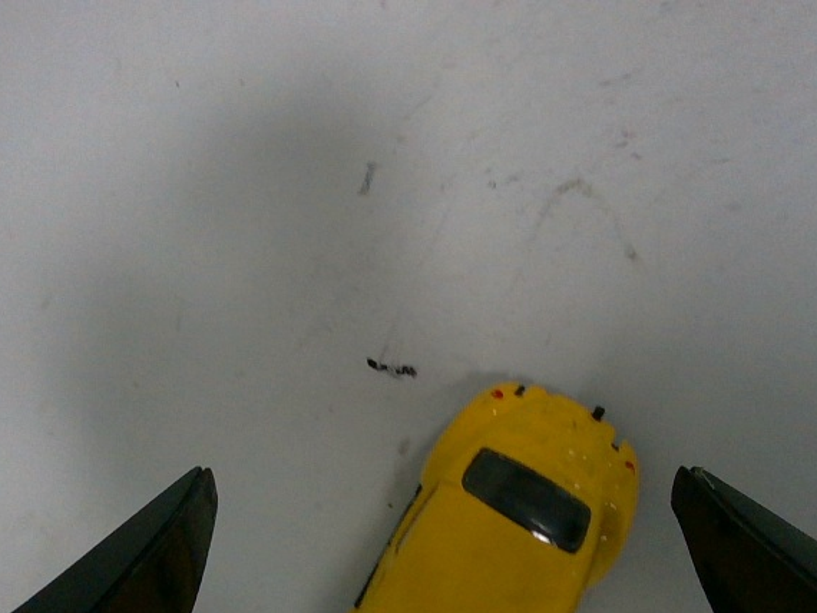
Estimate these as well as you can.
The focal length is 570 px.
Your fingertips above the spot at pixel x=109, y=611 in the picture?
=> Yes.
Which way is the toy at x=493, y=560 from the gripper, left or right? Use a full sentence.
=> In this image, the toy at x=493, y=560 sits on the gripper's right.
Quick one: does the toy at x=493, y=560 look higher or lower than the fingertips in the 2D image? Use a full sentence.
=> In the 2D image, the toy at x=493, y=560 appears lower than the fingertips.
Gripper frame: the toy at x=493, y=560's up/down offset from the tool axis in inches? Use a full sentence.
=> Relative to where the jaws point in the wrist view, the toy at x=493, y=560 is 0.9 inches down.
